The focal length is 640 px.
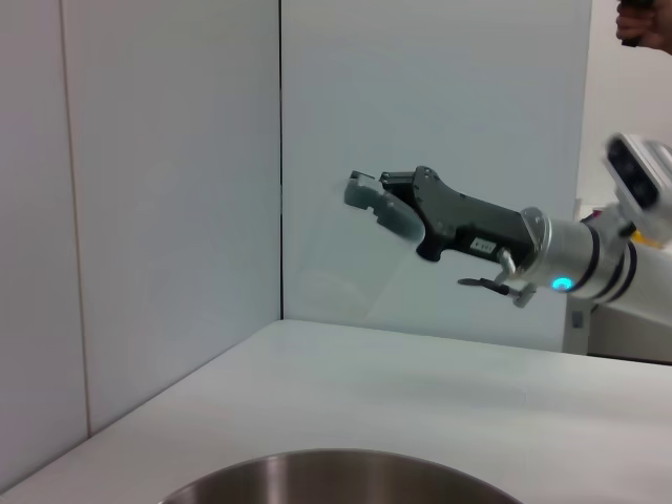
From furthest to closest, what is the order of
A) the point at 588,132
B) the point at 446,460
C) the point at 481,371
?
1. the point at 588,132
2. the point at 481,371
3. the point at 446,460

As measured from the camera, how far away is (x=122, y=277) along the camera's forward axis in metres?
0.628

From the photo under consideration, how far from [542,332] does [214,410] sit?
1.464 feet

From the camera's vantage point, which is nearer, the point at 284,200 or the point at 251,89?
the point at 251,89

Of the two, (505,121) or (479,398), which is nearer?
(479,398)

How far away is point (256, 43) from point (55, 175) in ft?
1.295

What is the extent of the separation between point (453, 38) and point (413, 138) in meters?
0.134

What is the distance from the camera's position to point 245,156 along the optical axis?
836mm

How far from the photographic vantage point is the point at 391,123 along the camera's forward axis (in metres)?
0.873

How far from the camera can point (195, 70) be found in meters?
0.715

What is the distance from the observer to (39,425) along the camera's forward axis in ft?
1.787

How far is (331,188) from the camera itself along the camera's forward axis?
36.27 inches

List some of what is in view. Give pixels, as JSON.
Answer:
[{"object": "clear grain cup", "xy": [357, 257]}]

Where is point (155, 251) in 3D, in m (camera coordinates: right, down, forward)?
(-0.182, -0.003, 0.674)

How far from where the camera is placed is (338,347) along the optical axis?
851mm

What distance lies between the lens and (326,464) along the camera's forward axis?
38.6 centimetres

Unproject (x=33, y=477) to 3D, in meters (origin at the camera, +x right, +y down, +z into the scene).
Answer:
(-0.243, 0.183, 0.531)

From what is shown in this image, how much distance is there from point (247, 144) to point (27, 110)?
36.0 centimetres
